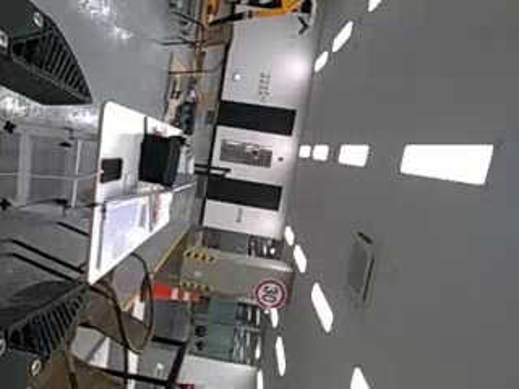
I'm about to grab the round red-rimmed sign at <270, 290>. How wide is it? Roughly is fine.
Approximately 47 centimeters
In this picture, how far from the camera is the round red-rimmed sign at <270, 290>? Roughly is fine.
Approximately 534 centimeters
